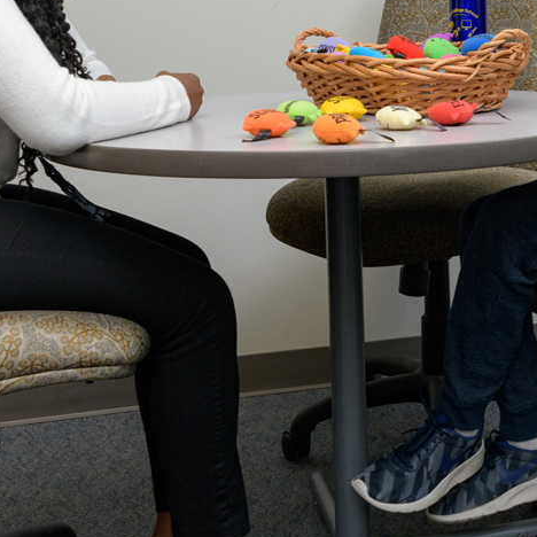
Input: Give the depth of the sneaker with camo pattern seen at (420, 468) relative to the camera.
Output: 2.11 m
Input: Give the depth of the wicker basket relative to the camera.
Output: 1.94 m
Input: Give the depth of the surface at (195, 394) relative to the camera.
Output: 1.93 m
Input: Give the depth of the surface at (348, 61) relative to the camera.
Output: 1.96 m
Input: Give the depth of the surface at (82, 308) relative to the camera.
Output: 1.85 m
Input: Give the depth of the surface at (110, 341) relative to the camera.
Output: 1.80 m
